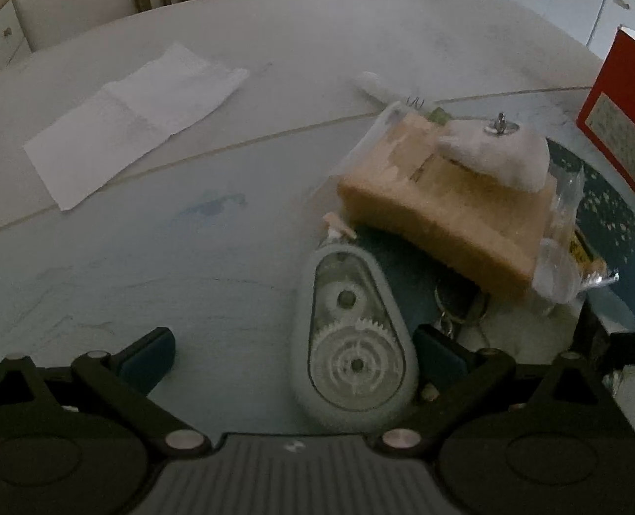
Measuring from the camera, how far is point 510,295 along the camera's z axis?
15.2 centimetres

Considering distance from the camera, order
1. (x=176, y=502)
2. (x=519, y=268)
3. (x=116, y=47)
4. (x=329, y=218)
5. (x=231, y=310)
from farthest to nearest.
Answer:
(x=116, y=47) → (x=329, y=218) → (x=231, y=310) → (x=519, y=268) → (x=176, y=502)

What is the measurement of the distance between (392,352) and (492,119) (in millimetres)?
219

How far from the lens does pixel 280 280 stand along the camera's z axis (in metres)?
0.174

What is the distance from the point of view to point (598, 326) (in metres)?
0.133

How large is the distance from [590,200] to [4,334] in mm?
389

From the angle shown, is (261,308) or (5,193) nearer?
(261,308)

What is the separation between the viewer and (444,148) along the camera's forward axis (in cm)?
16.4

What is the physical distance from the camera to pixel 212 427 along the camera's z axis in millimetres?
136

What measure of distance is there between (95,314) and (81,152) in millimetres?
130

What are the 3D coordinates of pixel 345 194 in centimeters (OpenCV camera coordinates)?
(1.4, -3.0, 17.8)

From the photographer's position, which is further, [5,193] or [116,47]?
[116,47]

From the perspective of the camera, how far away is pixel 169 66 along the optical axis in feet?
0.887

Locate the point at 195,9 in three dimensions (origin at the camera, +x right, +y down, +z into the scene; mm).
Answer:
(-139, -288, 342)

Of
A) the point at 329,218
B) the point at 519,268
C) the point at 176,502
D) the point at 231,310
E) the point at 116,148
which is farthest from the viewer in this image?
the point at 116,148

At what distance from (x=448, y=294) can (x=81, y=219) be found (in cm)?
20.7

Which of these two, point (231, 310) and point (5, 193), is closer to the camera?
point (231, 310)

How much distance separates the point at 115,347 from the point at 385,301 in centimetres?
12.2

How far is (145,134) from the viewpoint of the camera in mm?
224

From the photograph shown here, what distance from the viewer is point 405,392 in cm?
12.4

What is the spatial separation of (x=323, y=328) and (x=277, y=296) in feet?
0.120

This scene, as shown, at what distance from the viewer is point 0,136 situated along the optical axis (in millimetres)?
227

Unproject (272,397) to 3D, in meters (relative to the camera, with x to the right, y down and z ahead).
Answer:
(-0.018, 0.058, 0.145)
